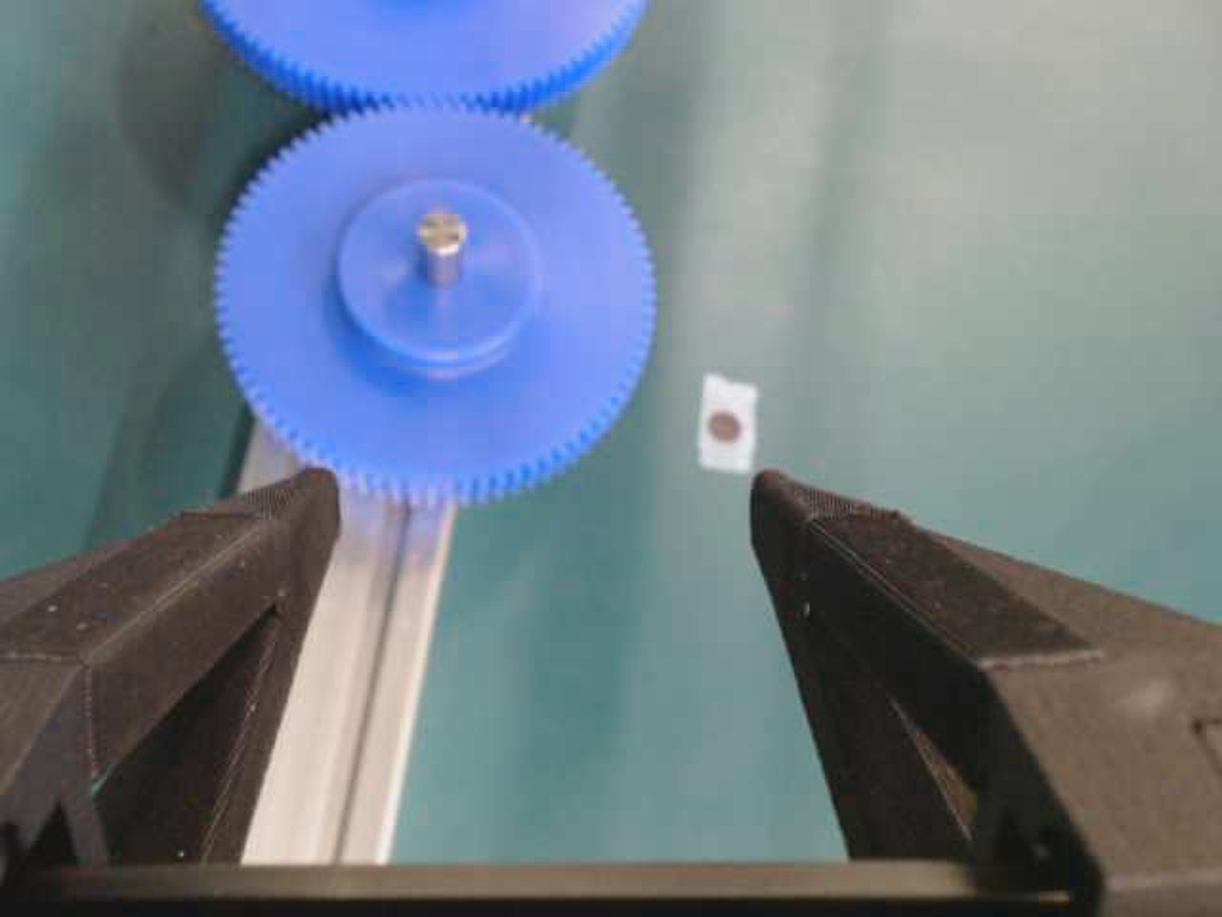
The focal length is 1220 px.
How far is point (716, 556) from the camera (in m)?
0.38
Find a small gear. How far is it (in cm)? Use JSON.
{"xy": [506, 56], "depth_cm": 37.4}
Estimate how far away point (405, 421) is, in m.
0.32
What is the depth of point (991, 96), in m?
0.47
